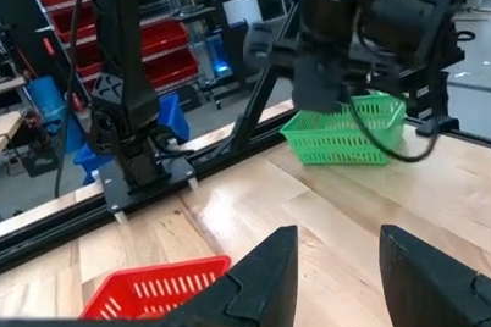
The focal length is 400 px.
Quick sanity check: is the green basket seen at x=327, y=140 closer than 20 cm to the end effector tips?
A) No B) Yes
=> A) No
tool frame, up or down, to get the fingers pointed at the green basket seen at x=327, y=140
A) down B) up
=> A) down
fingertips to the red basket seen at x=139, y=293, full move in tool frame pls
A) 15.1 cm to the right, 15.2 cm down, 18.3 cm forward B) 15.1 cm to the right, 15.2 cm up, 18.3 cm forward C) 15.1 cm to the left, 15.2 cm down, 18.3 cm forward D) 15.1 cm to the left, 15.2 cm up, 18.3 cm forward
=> C) 15.1 cm to the left, 15.2 cm down, 18.3 cm forward
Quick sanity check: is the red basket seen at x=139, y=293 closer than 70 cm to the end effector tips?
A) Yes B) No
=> A) Yes
